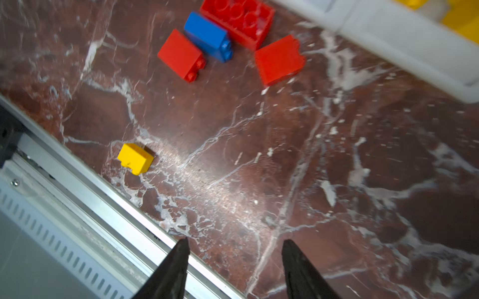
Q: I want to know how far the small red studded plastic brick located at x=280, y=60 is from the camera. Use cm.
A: ~16 cm
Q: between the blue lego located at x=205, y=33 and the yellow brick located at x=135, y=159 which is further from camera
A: the yellow brick
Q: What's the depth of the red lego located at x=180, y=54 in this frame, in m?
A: ~0.18 m
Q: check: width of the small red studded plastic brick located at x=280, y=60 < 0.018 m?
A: no
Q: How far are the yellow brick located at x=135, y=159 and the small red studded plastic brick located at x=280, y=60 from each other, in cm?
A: ~18 cm
